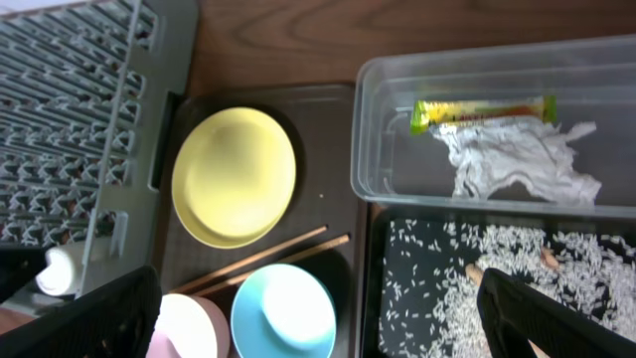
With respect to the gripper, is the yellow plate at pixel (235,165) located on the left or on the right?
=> Left
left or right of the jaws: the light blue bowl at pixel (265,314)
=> Left
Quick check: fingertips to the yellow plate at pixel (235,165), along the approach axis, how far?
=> ~33.5 centimetres
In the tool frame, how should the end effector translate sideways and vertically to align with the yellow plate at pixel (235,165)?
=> 11.2 centimetres to the left; 9.7 centimetres down
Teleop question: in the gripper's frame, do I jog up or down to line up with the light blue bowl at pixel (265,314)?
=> Down
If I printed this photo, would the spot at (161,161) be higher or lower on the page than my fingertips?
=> Higher
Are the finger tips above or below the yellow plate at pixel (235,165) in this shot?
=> Below
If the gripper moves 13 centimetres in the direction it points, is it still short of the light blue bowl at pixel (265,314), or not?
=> Yes
